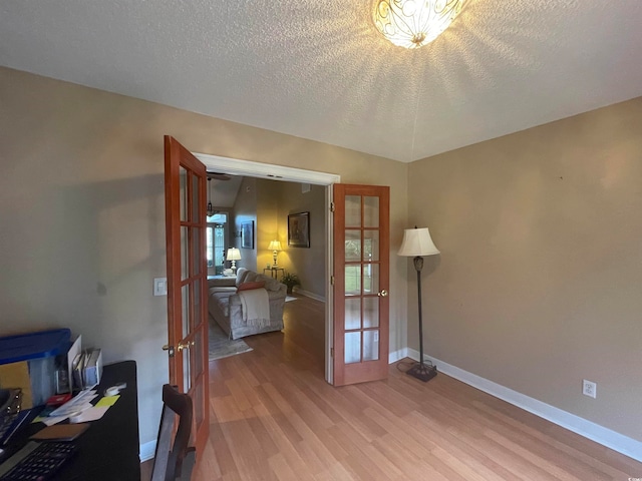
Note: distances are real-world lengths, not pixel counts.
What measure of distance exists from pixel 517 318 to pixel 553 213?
94 centimetres

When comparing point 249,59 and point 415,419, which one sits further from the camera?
point 415,419

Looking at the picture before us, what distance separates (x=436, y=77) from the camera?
1551 millimetres

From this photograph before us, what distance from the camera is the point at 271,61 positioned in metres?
1.39

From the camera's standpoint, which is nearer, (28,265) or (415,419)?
(28,265)

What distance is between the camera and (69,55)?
51.7 inches

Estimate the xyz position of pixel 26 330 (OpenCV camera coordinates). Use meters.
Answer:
(-1.62, 0.49, 1.42)

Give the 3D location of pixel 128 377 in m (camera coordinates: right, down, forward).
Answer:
(-1.08, 0.77, 1.44)

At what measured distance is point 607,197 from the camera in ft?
6.06

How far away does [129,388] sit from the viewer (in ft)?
4.37

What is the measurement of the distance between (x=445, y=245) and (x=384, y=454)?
2.02 metres

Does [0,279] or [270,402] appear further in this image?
[270,402]

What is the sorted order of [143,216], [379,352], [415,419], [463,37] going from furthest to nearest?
[379,352], [415,419], [143,216], [463,37]

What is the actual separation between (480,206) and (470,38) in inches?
66.1

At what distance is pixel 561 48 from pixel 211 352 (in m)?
4.20

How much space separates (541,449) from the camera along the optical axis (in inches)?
71.0

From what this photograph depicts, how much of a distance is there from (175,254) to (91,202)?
75 cm

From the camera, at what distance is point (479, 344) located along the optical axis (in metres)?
2.54

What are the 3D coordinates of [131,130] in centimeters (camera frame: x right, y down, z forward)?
(-124, -72, 169)

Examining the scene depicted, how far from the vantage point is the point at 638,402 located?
1725 mm

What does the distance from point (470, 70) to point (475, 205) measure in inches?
56.8

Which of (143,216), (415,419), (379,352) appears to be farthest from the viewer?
(379,352)

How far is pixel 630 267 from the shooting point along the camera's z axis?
1756 millimetres
